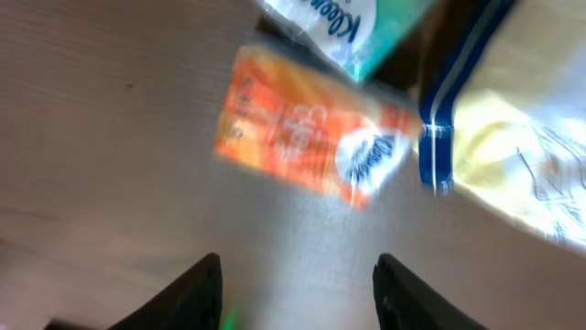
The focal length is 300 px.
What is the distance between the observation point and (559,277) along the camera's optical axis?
0.177 meters

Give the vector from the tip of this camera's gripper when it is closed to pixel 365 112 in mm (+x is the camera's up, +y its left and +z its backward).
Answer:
(54, -28, -20)

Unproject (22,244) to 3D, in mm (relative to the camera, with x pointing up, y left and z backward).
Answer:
(-70, 243, -263)

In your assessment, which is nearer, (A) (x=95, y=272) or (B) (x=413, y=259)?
(B) (x=413, y=259)

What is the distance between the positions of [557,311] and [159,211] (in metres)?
0.274

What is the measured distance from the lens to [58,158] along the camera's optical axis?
19.1 cm

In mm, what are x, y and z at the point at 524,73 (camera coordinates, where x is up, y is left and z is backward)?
(27, -68, -87)

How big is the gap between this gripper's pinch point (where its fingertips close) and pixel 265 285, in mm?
155

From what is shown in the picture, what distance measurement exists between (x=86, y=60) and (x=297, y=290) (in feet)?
0.662

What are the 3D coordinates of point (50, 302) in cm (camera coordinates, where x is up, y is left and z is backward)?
(-15.2, 27.1, -32.6)

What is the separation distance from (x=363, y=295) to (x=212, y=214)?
12.6 centimetres

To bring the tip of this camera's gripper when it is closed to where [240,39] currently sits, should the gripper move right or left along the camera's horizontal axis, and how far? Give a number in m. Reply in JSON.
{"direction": "left", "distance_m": 0.023}

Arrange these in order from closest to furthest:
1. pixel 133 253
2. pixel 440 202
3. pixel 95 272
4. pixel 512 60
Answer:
pixel 512 60 → pixel 440 202 → pixel 133 253 → pixel 95 272

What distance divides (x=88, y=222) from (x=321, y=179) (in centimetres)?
19.9

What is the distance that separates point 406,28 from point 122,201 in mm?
204

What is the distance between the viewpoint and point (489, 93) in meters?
0.095

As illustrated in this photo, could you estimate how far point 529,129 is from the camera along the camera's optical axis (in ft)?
0.316

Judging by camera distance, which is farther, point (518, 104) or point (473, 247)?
point (473, 247)

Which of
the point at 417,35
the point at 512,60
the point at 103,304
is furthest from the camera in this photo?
the point at 103,304

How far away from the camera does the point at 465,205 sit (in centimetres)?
15.9

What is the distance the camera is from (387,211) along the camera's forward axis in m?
0.170

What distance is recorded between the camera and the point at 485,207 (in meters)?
0.158

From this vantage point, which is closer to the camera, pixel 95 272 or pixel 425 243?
pixel 425 243

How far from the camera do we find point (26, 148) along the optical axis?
0.191 meters

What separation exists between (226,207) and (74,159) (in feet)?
0.337

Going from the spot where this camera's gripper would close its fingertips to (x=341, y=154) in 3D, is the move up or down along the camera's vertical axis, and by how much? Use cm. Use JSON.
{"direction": "up", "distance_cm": 3.8}

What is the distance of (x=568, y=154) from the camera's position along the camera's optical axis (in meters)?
0.096
